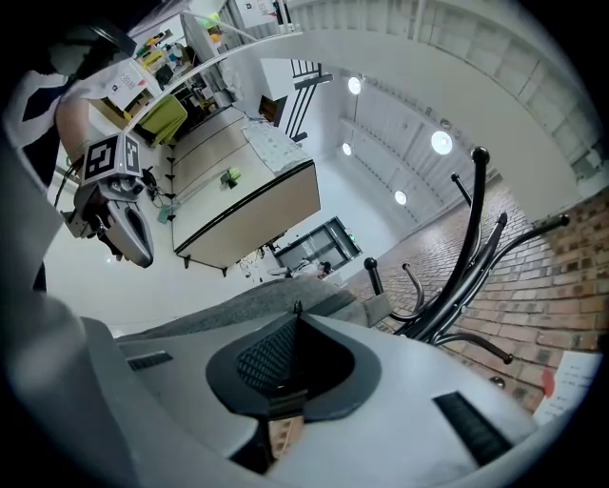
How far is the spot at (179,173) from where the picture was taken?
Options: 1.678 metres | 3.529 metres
1.678 metres
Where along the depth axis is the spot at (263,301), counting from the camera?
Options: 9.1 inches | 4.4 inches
4.4 inches
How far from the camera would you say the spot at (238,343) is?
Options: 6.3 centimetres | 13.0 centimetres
6.3 centimetres
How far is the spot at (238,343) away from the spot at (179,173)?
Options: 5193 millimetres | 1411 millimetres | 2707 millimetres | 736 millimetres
2707 millimetres
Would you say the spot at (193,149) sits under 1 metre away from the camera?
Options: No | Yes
No
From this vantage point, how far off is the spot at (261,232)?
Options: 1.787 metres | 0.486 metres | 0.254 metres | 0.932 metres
1.787 metres
